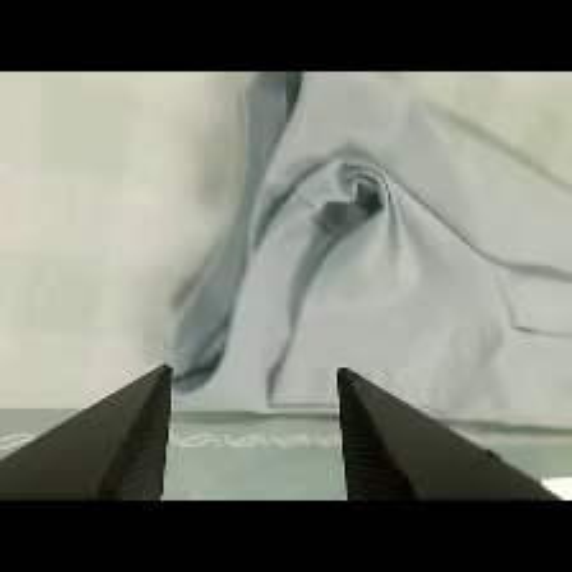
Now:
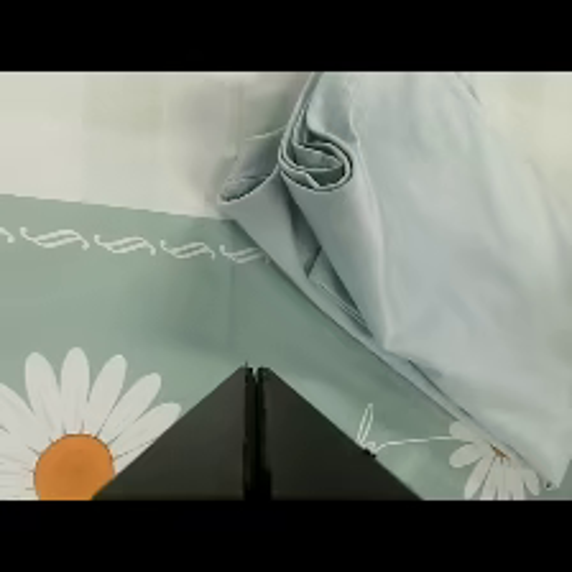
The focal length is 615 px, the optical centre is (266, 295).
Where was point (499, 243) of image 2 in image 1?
[548, 402]
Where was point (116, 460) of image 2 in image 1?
out of view
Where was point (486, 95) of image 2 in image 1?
out of view
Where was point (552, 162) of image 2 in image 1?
out of view
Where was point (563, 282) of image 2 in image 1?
out of view
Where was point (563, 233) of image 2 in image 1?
out of view
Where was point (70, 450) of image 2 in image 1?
out of view
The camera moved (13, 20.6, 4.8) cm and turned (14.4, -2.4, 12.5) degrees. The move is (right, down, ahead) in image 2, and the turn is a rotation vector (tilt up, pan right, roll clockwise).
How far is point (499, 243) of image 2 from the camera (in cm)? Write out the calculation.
Match in image 1: (548, 402)
Lens distortion: small
Without the rotation = (548, 402) rotated by (-14.4, 2.4, -12.5) degrees = (636, 500)
Disparity in y = 500 - 243 = 257 px
Pixels from centre = 500 - 295 = 205 px
Depth = (focal length * move down - pixels from centre * move ahead) / disparity = (615 * 20.6 - 205 * 4.8) / 257 = (12669 - 984) / 257 = 11685 / 257 = 45.5 cm
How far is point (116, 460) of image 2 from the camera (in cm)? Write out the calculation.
Match in image 1: out of view, so can't triangulate
Estimated depth ≈ 30.8 cm
